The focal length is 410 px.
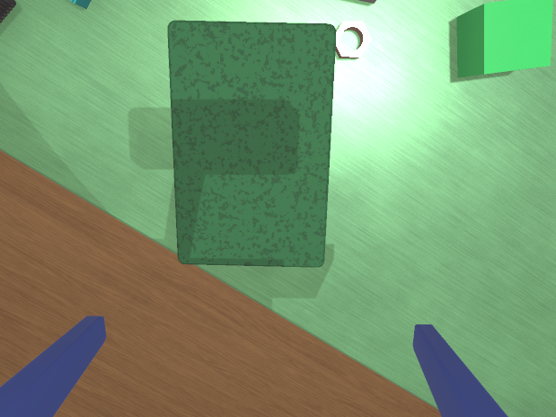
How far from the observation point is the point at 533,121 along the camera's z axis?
0.211 metres

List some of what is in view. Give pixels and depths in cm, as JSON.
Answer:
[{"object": "sponge", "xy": [251, 140], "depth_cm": 17.5}, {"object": "nut", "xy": [361, 33], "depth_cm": 19.5}, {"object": "block", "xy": [505, 36], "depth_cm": 17.5}]

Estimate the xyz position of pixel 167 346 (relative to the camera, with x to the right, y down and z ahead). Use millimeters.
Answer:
(-288, 359, 1069)

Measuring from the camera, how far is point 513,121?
211 mm

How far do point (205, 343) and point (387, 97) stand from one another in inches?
38.56

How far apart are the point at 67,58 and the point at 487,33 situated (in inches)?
7.79

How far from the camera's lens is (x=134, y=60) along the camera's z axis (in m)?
0.207

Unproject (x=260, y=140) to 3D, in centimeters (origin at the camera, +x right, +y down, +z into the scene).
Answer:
(-0.7, -2.9, 17.5)

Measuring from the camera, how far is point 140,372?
109.0 cm

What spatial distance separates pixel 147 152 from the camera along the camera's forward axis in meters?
0.218

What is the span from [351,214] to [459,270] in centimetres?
7.1

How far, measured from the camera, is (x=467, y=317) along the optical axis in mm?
240

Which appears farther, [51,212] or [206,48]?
[51,212]

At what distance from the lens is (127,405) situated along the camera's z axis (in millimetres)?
1117

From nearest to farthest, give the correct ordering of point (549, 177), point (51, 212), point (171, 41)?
point (171, 41) < point (549, 177) < point (51, 212)

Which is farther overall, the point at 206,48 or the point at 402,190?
the point at 402,190

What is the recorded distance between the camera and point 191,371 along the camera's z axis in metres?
1.087

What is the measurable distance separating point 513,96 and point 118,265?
0.976m
